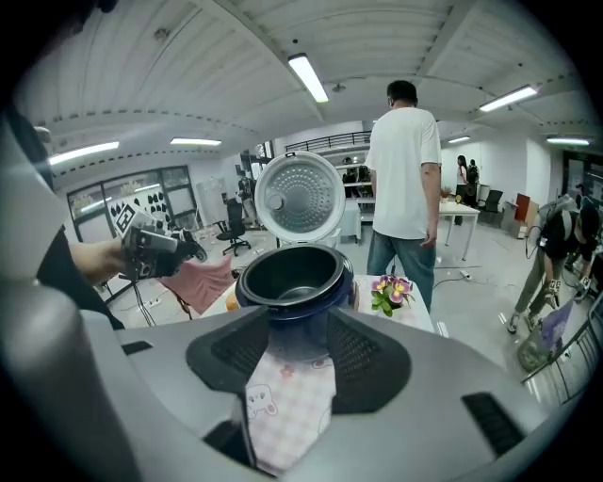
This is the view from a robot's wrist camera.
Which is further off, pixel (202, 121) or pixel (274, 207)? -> pixel (202, 121)
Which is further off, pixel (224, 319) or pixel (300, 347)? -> pixel (300, 347)
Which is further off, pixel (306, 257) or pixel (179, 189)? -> pixel (179, 189)
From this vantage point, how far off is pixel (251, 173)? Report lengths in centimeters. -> 426.4
